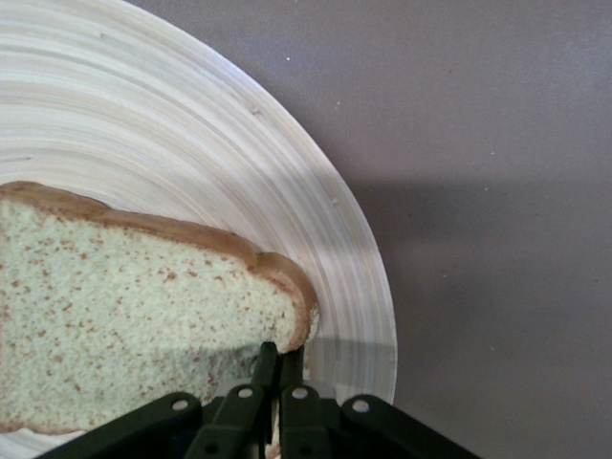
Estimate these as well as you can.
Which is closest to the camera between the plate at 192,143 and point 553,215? The plate at 192,143
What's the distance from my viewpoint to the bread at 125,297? 5.7 inches
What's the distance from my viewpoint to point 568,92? 6.6 inches
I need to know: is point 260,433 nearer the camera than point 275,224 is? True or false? True
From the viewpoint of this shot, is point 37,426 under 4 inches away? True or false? False
